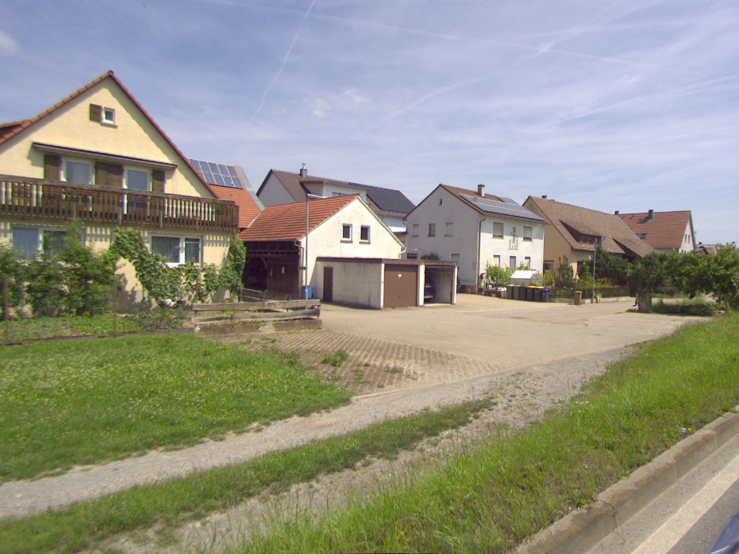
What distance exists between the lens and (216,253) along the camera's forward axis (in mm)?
20207

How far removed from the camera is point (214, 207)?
19.7 m

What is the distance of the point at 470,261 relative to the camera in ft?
126

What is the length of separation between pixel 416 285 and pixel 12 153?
59.1ft

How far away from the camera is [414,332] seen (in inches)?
569

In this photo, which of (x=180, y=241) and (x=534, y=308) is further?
(x=534, y=308)

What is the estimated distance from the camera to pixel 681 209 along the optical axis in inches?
2832

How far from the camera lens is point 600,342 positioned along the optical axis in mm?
12907

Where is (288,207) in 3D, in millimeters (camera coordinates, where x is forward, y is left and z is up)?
(35057, 6062, 5102)

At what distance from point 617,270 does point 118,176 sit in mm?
42019

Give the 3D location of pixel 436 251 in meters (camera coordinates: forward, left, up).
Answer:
(41.32, -6.12, 2.21)

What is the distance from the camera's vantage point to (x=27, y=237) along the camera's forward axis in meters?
16.5

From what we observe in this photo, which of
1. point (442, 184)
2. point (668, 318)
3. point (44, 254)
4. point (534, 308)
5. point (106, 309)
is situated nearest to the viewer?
point (44, 254)

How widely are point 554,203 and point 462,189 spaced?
17733 millimetres

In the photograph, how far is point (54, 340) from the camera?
1058 cm

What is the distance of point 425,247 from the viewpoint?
42.4 m

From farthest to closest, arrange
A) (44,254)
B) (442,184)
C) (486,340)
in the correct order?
1. (442,184)
2. (44,254)
3. (486,340)

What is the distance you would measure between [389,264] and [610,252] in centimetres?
3158

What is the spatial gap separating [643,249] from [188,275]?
2285 inches

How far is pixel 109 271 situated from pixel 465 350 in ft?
42.7

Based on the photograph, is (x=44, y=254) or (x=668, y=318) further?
(x=668, y=318)

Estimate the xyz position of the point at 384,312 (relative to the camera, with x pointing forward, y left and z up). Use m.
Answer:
(21.82, -0.78, -1.63)

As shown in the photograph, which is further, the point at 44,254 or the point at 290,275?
the point at 290,275
